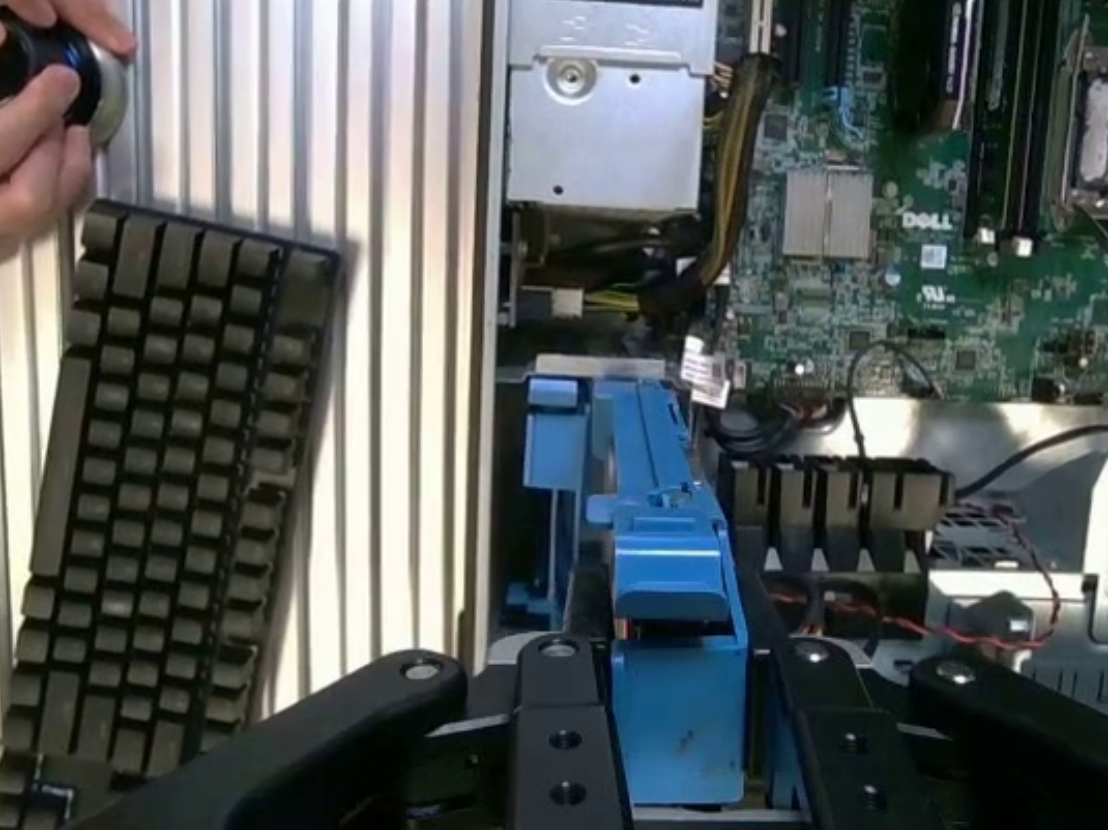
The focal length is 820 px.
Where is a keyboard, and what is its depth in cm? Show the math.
Location: (150, 501)
Endpoints: (37, 513), (279, 553)
Size in the image = √((279 - 37)² + (553 - 513)²) = 245 px
Real size ≈ 12.1 cm
Depth = focal length · real size / size in the image = 820 · 12.1 / 245 = 40.5 cm
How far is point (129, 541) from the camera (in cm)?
41.0
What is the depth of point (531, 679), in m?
0.098
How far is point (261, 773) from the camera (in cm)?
8.0
